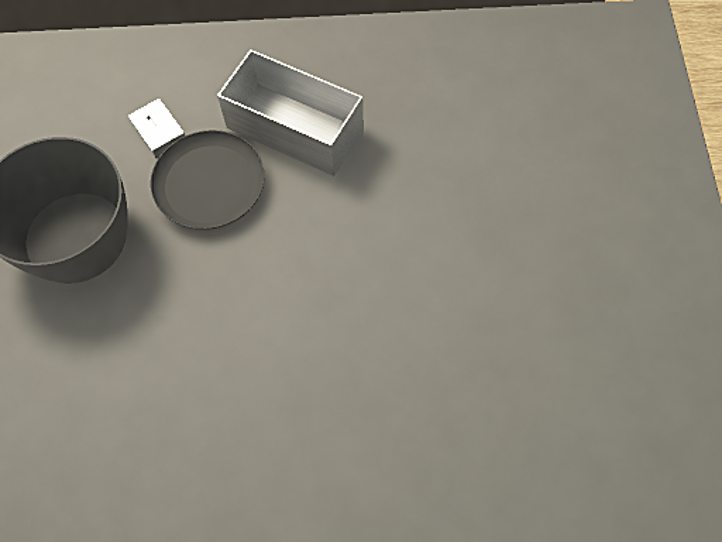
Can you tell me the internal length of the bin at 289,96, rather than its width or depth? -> 16 centimetres
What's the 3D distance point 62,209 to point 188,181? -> 16 centimetres
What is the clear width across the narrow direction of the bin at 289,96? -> 8 centimetres
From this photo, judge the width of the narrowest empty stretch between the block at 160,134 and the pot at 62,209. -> 7 centimetres
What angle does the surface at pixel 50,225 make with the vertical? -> 90 degrees
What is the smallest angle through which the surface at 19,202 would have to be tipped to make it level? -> 75 degrees
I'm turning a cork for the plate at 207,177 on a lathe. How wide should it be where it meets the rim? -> 14 centimetres
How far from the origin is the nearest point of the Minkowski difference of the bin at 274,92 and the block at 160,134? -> 6 centimetres
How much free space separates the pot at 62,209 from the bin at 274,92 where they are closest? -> 16 centimetres
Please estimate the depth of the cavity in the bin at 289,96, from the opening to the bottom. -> 7 centimetres
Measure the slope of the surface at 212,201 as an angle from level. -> 0 degrees
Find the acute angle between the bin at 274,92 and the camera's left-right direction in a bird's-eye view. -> 28 degrees
